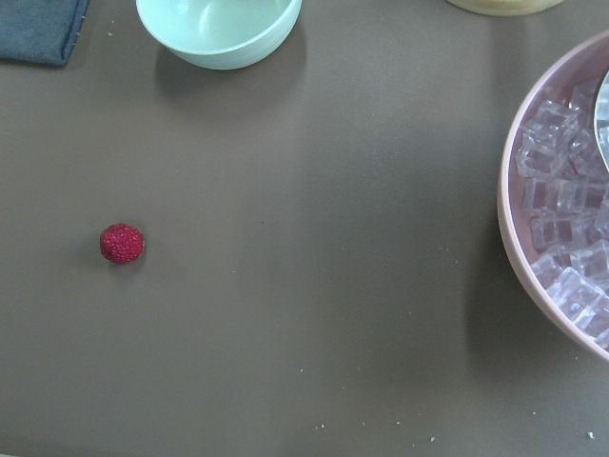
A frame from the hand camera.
What's the depth to the spot at (275, 47) in centimeters? Leave out the unit.
35.0
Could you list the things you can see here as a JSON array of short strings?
["red raspberry-like berry", "pale mint-green bowl", "pink round container", "clear ice-like cubes", "folded dark blue cloth", "partly visible pale yellow object", "partly visible round-edged object among the cubes", "grey-brown tabletop"]
Tell me how far into the scene the spot at (1, 371) sits, measured from the camera. I need it in centimeters. Leave out the unit.
34.8
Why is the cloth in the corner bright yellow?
The cloth in the corner is actually dark blue, not bright yellow.
If I'm looking through this camera, how far away is the spot at (296, 369) in centimeters? Leave out the unit.
31.4
How far is the spot at (1, 371) away from the spot seen at (122, 244) in centimeters? Leave out the unit.
14.7
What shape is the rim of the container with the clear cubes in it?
Its rim is curved and looks round, though only part of it is in view.
